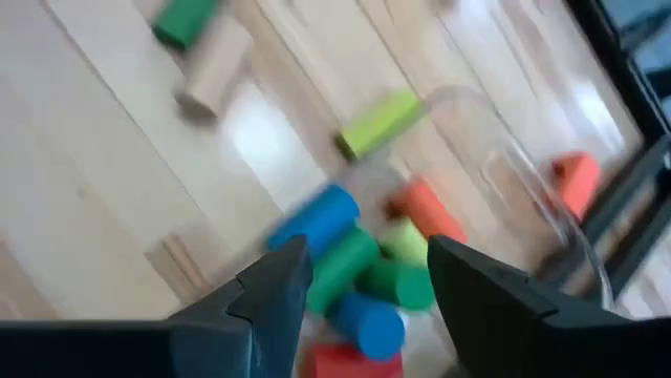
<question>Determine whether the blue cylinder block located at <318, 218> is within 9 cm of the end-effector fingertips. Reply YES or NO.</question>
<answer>NO</answer>
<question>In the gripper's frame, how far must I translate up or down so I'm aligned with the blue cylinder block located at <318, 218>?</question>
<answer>down 4.0 cm</answer>
